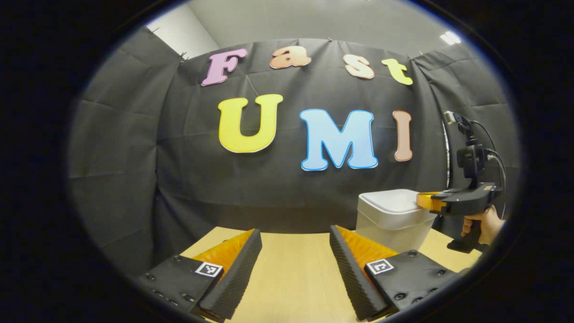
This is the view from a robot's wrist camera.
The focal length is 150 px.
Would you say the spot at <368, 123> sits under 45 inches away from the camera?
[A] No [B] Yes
[B]
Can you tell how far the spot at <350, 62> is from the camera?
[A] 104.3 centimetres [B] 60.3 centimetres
[B]
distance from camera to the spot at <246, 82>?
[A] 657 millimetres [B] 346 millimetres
[A]
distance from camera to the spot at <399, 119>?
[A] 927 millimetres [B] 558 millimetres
[B]
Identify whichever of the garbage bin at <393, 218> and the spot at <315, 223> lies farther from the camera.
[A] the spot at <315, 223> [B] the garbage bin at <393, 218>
[A]
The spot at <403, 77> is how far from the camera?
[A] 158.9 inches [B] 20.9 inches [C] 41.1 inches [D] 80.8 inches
[B]
